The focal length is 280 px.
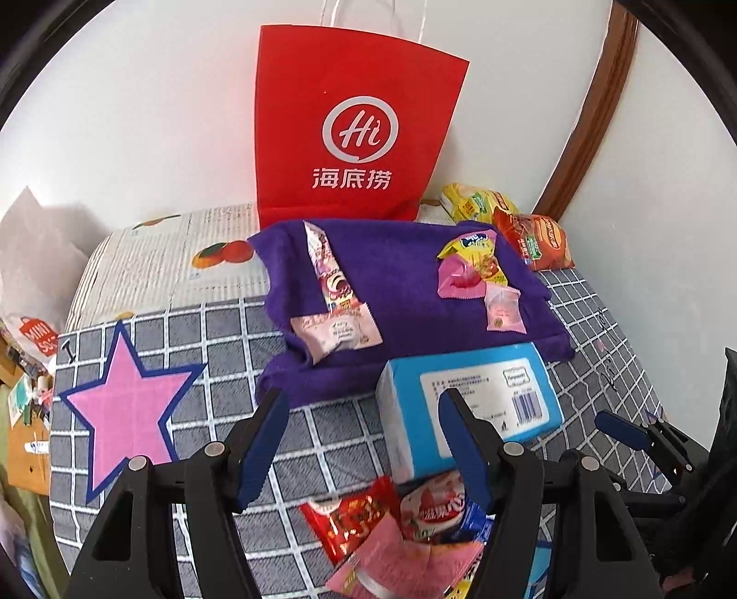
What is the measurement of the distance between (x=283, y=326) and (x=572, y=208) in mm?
760

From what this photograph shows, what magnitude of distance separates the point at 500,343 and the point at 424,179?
0.756 feet

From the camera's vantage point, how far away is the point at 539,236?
0.41 metres

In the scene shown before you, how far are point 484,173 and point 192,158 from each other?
1.787 feet

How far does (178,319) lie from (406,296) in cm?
25.4

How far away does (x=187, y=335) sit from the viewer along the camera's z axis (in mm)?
243

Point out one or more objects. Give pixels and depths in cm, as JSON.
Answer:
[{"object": "long pink stick pack", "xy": [330, 272], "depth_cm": 29.3}, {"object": "pale pink sachet", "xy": [339, 332], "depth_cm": 25.4}, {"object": "checked cover", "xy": [193, 341], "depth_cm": 24.2}]

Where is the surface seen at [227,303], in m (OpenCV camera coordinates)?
(-0.145, -0.018, 0.276)

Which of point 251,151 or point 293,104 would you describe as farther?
point 251,151

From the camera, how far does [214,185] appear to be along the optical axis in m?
0.35

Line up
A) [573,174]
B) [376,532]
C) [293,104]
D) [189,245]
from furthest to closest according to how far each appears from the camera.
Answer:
[573,174], [189,245], [293,104], [376,532]

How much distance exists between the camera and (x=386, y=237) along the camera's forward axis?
36.1 centimetres

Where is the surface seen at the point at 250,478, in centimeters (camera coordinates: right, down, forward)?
(-3.3, 4.7, 6.9)

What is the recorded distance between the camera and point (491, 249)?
12.50 inches

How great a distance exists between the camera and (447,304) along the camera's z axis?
0.33 m

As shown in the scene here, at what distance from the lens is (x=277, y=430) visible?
9.8 cm

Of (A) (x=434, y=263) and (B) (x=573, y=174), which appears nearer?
(A) (x=434, y=263)

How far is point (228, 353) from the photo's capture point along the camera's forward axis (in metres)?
0.24
